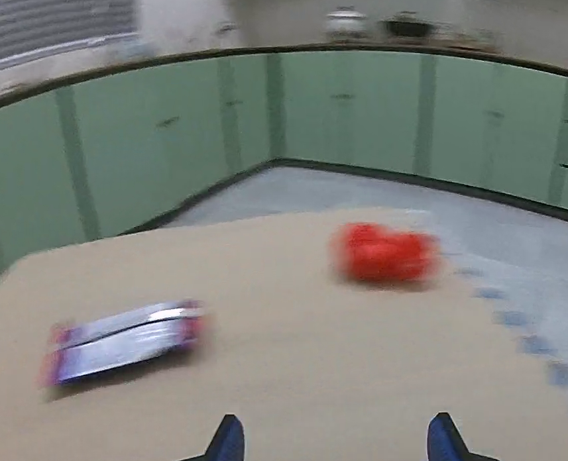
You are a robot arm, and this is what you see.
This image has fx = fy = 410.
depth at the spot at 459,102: 1.8 metres
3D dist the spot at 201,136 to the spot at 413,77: 1.1 metres
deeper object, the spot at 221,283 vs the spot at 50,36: the spot at 50,36
